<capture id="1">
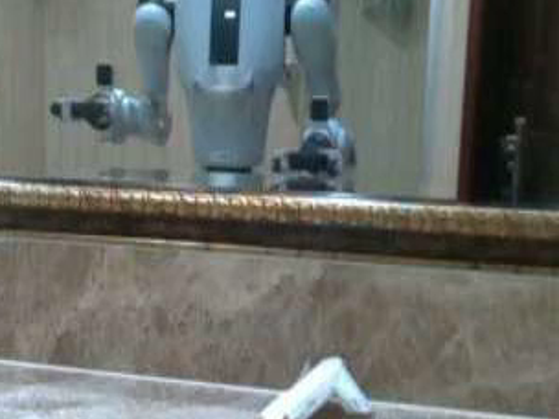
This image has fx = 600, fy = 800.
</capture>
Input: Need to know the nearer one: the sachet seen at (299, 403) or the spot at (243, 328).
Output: The sachet seen at (299, 403)
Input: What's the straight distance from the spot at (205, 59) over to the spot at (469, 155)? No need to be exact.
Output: About 0.7m
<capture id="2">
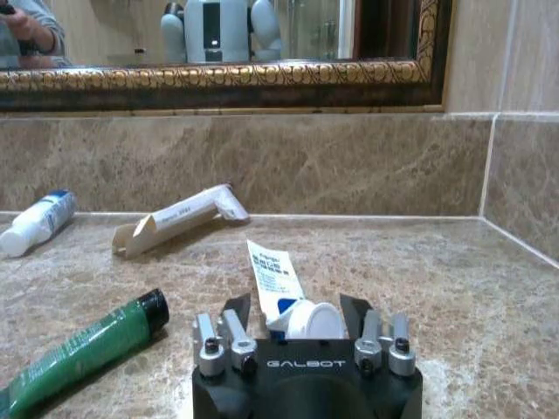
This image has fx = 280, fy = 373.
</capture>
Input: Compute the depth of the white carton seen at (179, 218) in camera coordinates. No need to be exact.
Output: About 0.4m
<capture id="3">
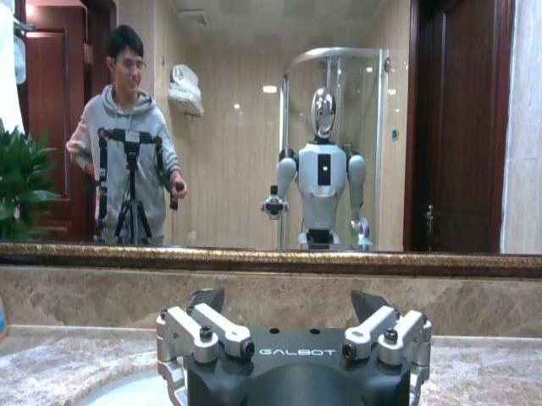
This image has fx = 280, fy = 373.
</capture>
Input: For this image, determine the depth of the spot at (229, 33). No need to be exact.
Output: About 2.5m
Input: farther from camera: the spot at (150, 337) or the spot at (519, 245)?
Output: The spot at (519, 245)
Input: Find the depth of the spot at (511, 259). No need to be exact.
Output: About 0.5m
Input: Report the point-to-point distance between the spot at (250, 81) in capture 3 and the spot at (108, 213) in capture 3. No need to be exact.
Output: About 2.0m
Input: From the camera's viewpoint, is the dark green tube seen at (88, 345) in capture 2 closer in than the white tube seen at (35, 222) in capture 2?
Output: Yes
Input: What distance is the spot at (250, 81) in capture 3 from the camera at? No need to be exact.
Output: About 2.7m
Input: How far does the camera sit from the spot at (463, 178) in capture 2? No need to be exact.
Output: About 0.4m
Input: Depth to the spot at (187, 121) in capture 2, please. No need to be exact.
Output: About 0.5m
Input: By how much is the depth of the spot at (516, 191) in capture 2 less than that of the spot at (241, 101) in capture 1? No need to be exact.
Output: 1.0m
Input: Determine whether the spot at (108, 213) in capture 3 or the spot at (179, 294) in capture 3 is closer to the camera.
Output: The spot at (179, 294) in capture 3
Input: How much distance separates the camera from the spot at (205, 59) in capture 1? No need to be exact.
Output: About 1.4m
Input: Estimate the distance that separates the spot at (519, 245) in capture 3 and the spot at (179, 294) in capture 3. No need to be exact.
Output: About 0.8m
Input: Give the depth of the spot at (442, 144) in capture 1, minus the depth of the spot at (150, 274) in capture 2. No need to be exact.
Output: 1.8m
